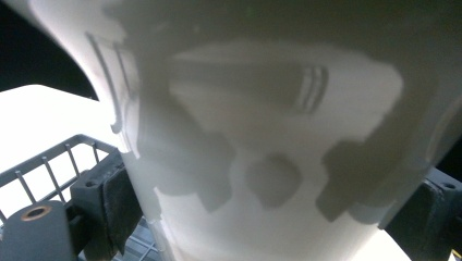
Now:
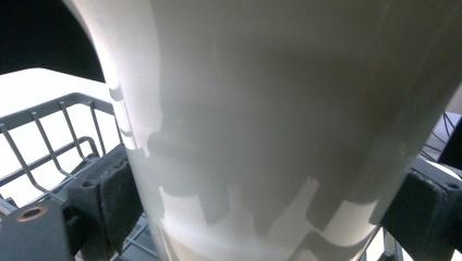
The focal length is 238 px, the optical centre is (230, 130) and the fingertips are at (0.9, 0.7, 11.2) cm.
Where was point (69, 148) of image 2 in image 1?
[72, 182]
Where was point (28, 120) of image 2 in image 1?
[39, 164]
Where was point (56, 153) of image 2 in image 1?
[61, 189]
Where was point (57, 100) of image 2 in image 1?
[63, 143]
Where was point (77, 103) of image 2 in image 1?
[81, 143]
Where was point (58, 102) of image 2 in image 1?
[64, 145]
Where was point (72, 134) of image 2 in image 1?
[75, 169]
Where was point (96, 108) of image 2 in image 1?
[98, 148]
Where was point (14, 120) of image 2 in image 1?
[28, 165]
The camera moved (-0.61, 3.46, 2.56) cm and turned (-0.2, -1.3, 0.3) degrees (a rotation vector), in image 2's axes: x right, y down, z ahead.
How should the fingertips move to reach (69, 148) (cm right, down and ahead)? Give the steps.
Match in image 1: (72, 182)
Lens distortion: small
Without the rotation = (72, 182) rotated by (0.2, 1.3, -0.3) degrees = (80, 181)
Disparity in y = 181 - 148 = 33 px
Pixels from centre = 181 - 130 = 51 px
Depth = (focal length · move down - pixels from centre · move ahead) / disparity = (238 · 3.46 - 51 · 2.56) / 33 = (823.48 - 130.56) / 33 = 692.92 / 33 = 21.0 cm
Right of the camera ≈ -14.4 cm
Down from the camera ≈ 1.6 cm
Offset = (right, down, depth) - fingertips = (-14.4, 1.6, 21.0) - (0.9, 0.7, 11.2) = (-15.3, 0.9, 9.8) cm
Is that point where the fingertips would close? no
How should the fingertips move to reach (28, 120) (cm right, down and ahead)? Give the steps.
Match in image 1: (39, 164)
Lens distortion: small
Without the rotation = (39, 164) rotated by (0.2, 1.3, -0.3) degrees = (48, 164)
Disparity in y = 164 - 120 = 44 px
Pixels from centre = 164 - 130 = 34 px
Depth = (focal length · move down - pixels from centre · move ahead) / disparity = (238 · 3.46 - 34 · 2.56) / 44 = (823.48 - 87.04) / 44 = 736.44 / 44 = 16.7 cm
Right of the camera = (x - centre x) · depth / focal length = (28 - 230) · 16.7 / 238 = -14.2 cm
Down from the camera = (y - centre y) · depth / focal length = (120 - 130) · 16.7 / 238 = -0.7 cm
Offset = (right, down, depth) - fingertips = (-14.2, -0.7, 16.7) - (0.9, 0.7, 11.2) = (-15.1, -1.4, 5.5) cm
Is that point where the fingertips would close? no
